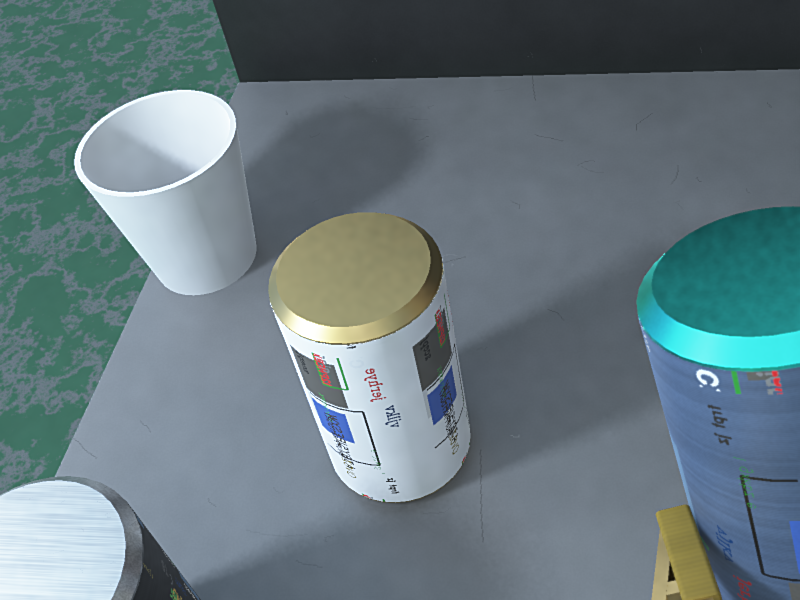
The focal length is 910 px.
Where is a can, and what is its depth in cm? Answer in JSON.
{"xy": [375, 352], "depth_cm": 32.1}
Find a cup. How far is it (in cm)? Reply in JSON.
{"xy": [185, 214], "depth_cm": 45.4}
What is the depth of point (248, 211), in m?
0.500
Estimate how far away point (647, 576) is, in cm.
36.6
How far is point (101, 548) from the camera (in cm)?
28.6
